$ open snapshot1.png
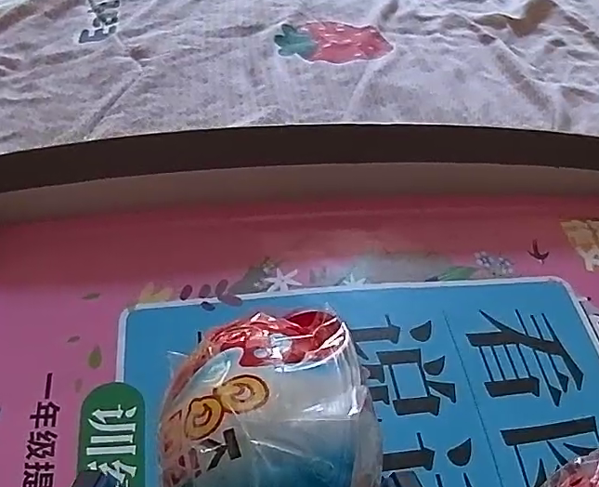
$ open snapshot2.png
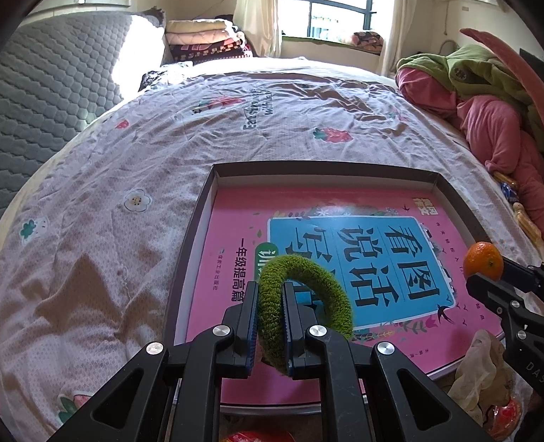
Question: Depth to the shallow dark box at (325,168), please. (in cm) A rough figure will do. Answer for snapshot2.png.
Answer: 24

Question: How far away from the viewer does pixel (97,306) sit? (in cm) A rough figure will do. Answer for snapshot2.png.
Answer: 14

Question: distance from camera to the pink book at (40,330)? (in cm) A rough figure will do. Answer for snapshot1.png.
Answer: 18

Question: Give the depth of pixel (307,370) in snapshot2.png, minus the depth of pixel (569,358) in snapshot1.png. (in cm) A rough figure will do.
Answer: -12

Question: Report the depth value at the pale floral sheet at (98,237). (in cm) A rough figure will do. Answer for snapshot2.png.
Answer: 17

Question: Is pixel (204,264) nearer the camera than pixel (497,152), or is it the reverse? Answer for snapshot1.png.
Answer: pixel (204,264)

